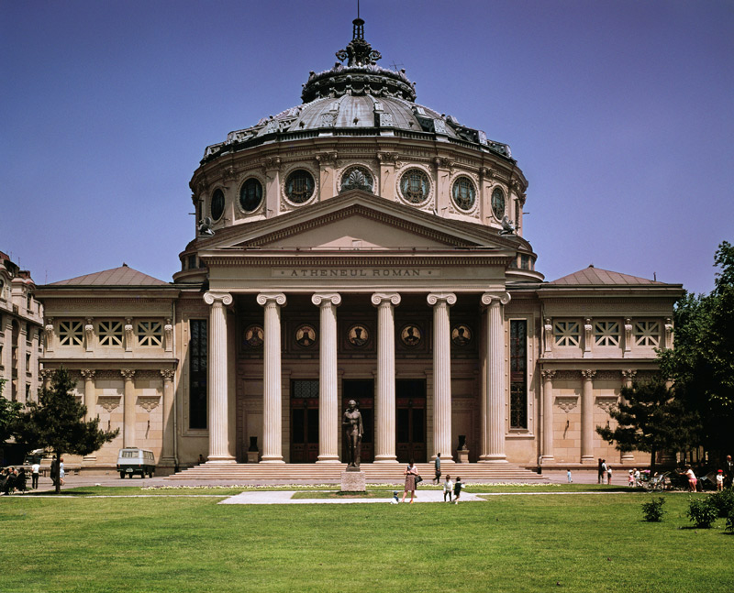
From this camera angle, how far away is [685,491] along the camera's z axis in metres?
49.1

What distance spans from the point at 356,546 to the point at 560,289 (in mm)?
45257

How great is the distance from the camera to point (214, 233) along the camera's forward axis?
7606 cm

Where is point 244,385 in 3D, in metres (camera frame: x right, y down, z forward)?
(-8.63, 6.27, 68.88)

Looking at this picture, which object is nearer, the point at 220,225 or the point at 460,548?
the point at 460,548

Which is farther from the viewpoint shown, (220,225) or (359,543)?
(220,225)

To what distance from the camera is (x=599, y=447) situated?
6831 cm

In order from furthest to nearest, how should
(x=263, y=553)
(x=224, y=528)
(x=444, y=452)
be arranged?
1. (x=444, y=452)
2. (x=224, y=528)
3. (x=263, y=553)

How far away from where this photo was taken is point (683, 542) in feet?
87.1

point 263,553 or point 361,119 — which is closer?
point 263,553

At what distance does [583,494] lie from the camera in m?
46.3

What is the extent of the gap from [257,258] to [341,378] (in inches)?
466

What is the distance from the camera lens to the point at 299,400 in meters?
69.1

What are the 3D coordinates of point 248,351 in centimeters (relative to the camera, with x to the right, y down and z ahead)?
(-840, 389, 6912)

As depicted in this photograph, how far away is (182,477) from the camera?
57.9 m

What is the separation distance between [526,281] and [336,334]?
2058 centimetres

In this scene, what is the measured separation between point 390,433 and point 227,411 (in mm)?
10552

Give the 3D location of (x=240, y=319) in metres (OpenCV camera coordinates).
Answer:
(-8.94, 1.63, 69.25)

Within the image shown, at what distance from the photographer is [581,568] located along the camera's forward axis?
72.7 feet

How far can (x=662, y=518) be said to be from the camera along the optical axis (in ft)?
108

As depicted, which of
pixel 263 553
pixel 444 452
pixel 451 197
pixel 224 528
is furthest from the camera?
pixel 451 197

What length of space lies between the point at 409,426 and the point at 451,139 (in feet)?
76.1

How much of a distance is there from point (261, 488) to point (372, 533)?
23.5 metres
